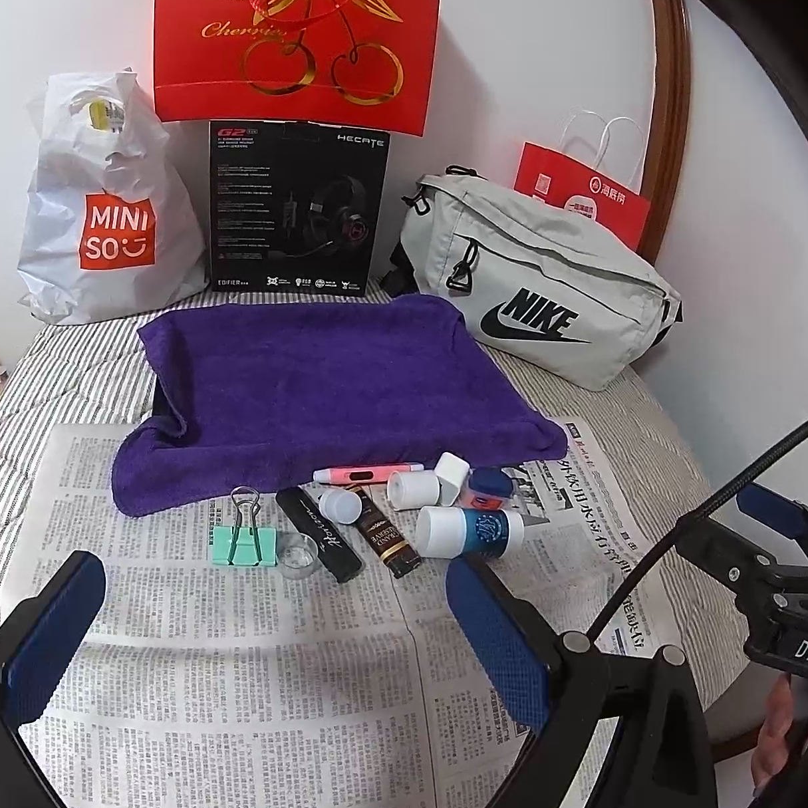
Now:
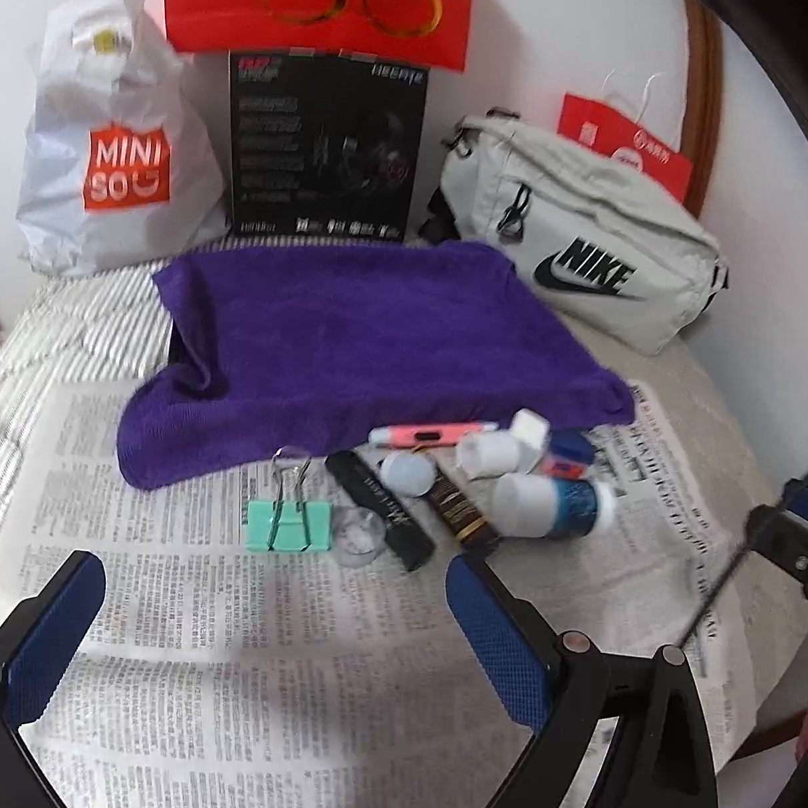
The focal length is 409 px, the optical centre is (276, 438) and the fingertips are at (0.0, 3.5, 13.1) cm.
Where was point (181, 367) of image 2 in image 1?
[162, 418]
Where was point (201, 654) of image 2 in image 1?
[175, 641]
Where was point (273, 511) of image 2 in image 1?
[231, 534]
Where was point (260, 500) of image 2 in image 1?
[223, 526]
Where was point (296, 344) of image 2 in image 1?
[258, 397]
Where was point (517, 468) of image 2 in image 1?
[439, 501]
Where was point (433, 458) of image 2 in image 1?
[364, 493]
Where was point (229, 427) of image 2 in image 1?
[200, 468]
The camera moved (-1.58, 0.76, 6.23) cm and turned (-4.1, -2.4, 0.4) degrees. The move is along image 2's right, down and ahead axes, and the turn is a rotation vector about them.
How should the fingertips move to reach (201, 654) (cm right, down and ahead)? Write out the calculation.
Same point in image 1: (175, 641)
Lens distortion: too large to triangulate
Depth ≈ 16.8 cm
Right of the camera ≈ -3.5 cm
Down from the camera ≈ 10.0 cm
Offset = (right, down, depth) − fingertips = (-3.5, 10.0, 16.8) − (0.0, 3.5, 13.1) = (-3.5, 6.5, 3.7) cm
If I closed now, would that point be between the fingertips? no
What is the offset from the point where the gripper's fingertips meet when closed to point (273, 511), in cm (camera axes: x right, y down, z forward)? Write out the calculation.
Same point in image 1: (231, 534)
Lens distortion: small
Corrected for the turn = (231, 534) rotated by (4.1, 2.4, -0.4) degrees = (249, 504)
Disparity in x = 249 − 273 = -24 px
Pixels from centre = 249 − 276 = -27 px
Depth = (focal length × move right − pixels from centre × move ahead) / disparity = (409 × (-1.58) − (-27) × 6.23) / (-24) = (-646.22 − (-168.21)) / (-24) = -478.01 / (-24) = 19.9 cm
Right of the camera = (x − centre x) × depth / focal length = (273 − 276) × 19.9 / 409 = -0.1 cm
Down from the camera = (y − centre y) × depth / focal length = (511 − 438) × 19.9 / 409 = 3.6 cm
Offset = (right, down, depth) − fingertips = (-0.1, 3.6, 19.9) − (0.0, 3.5, 13.1) = (-0.1, 0.1, 6.8) cm
If I closed now, would that point be between the fingertips? no
